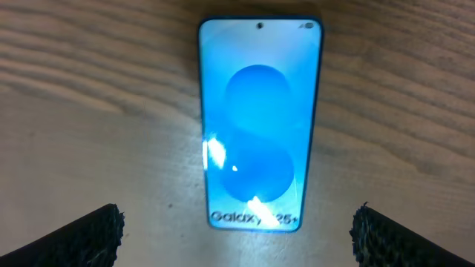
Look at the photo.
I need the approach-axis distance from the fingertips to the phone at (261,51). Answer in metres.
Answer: 0.083
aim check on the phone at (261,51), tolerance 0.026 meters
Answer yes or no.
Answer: no
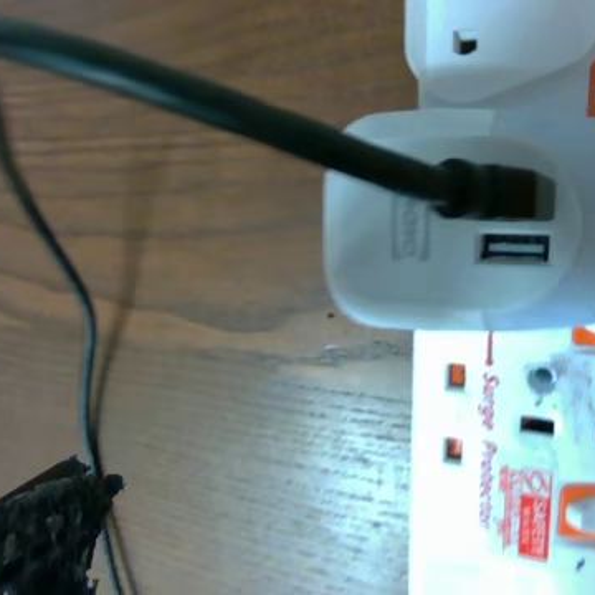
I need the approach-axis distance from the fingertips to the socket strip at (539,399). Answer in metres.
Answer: 0.050
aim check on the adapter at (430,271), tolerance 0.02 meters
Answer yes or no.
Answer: no
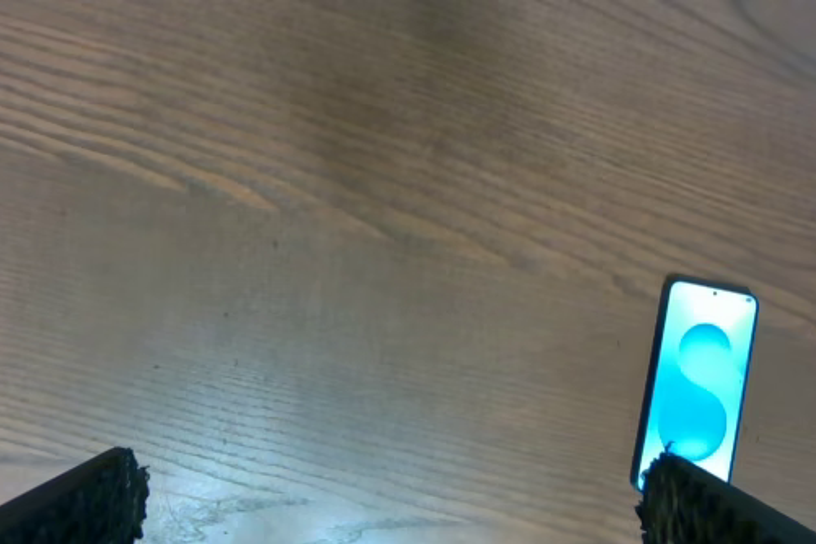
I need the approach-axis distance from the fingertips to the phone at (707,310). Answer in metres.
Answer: 0.272
